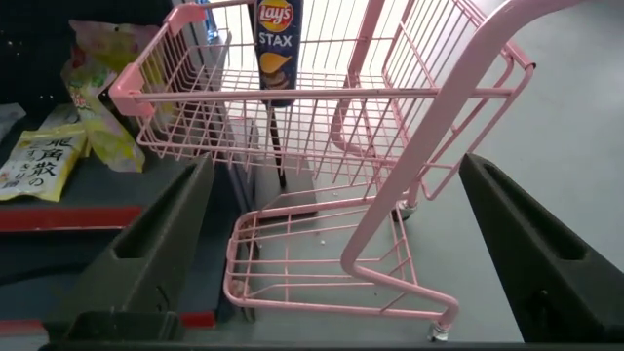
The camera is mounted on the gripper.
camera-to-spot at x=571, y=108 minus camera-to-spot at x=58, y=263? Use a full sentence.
The additional distance from the camera to the spot at x=571, y=108, beyond the spot at x=58, y=263, is 59.4 cm.
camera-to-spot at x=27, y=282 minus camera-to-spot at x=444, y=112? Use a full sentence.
The additional distance from the camera to the spot at x=27, y=282, beyond the spot at x=444, y=112, is 54.4 cm.
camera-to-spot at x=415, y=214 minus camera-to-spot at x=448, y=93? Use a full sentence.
The additional distance from the camera to the spot at x=415, y=214, beyond the spot at x=448, y=93, is 80.2 cm.
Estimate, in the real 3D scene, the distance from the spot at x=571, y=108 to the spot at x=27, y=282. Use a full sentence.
The distance from the spot at x=571, y=108 to the spot at x=27, y=282 is 214.7 cm.
